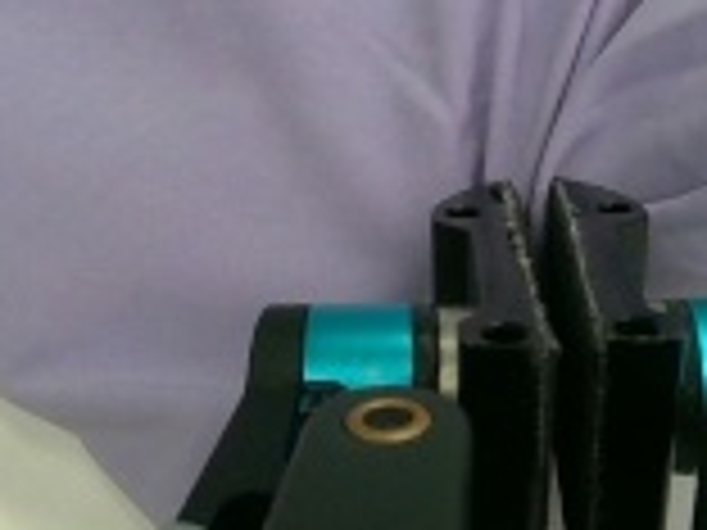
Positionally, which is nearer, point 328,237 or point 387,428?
point 387,428

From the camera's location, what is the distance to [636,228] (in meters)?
0.092

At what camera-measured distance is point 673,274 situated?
101 mm

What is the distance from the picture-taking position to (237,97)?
0.119 meters

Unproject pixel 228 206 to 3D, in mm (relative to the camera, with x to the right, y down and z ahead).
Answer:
(-14, -7, 114)

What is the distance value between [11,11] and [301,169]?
0.048m

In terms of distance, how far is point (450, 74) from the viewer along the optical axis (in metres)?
0.112

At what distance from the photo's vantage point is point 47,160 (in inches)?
4.69

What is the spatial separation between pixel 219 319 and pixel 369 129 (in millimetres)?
27

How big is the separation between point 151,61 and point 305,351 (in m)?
0.053

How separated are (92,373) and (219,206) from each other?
23 mm

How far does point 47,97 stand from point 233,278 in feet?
0.113

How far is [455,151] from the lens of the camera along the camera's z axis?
0.110m

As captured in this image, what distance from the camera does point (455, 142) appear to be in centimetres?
11.1

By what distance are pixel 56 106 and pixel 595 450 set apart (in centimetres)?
7.9

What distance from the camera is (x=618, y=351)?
79 millimetres

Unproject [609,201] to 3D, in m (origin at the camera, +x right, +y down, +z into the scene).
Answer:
(0.026, -0.006, 0.098)

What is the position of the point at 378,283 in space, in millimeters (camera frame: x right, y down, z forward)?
(3, 2, 110)

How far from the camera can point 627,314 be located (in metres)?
0.082
